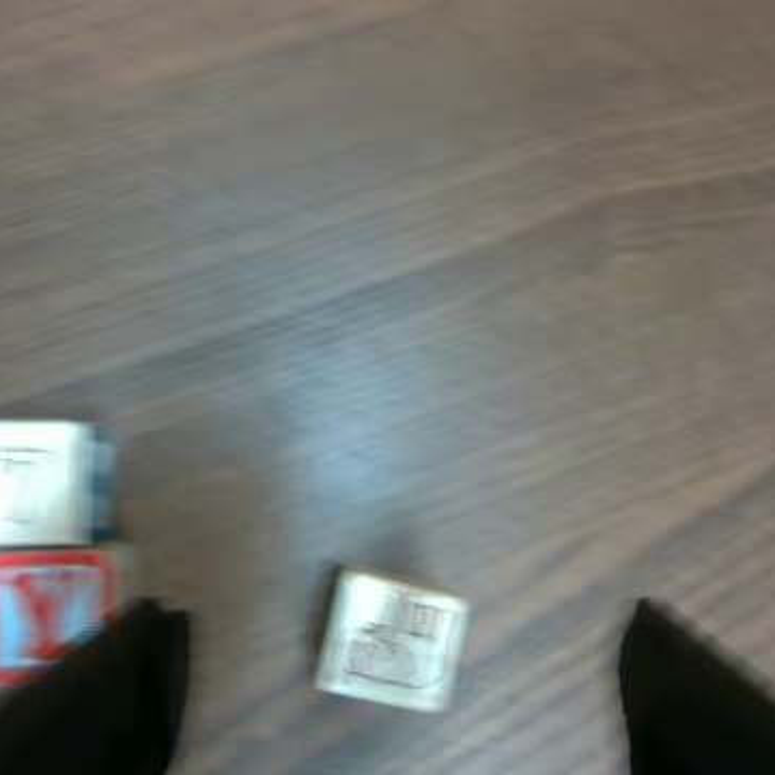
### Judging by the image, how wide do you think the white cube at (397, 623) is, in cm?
~3.4 cm.

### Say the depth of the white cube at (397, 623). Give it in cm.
~17.5 cm.

